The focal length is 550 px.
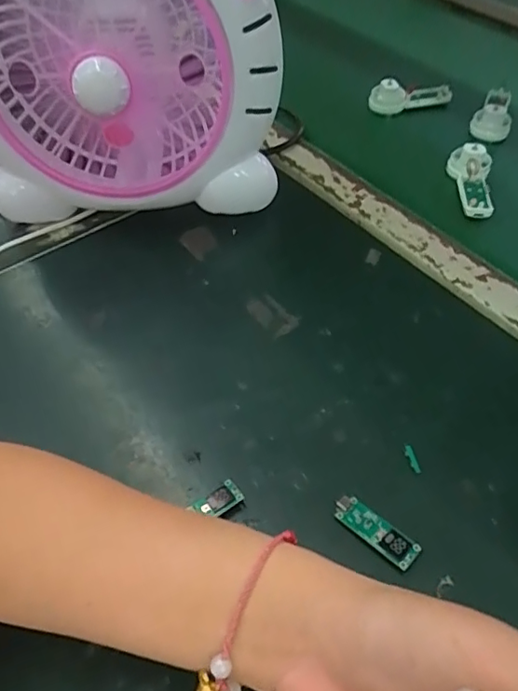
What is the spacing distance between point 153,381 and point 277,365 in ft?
0.299

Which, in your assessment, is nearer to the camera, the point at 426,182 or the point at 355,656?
the point at 355,656

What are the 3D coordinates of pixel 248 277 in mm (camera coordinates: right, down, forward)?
(-9, -55, 446)

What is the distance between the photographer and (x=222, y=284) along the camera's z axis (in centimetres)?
44.9

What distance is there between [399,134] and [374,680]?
0.583 meters

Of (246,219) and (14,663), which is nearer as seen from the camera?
(14,663)

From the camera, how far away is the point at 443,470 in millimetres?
348

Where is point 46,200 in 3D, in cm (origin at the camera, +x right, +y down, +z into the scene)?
(-18.7, -12.7, 48.5)

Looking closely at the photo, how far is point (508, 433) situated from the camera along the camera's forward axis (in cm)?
36.4

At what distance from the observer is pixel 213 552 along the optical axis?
0.217m

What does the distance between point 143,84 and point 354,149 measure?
0.879 feet

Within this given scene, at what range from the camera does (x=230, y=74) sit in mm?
399

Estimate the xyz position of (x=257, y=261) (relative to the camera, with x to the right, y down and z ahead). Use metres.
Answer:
(-0.001, -0.071, 0.462)

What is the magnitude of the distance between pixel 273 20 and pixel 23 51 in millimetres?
231

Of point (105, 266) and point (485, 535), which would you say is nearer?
point (485, 535)

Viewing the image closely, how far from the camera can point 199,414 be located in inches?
14.93

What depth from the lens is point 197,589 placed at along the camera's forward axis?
0.210 meters

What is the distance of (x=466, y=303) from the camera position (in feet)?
1.400

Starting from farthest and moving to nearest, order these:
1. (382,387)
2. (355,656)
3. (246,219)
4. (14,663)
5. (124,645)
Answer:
(246,219)
(382,387)
(14,663)
(124,645)
(355,656)

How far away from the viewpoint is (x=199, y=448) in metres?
0.363

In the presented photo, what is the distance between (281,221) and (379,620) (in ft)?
1.227

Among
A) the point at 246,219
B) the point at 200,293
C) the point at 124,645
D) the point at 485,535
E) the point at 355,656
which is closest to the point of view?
the point at 355,656

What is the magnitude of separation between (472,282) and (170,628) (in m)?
0.342
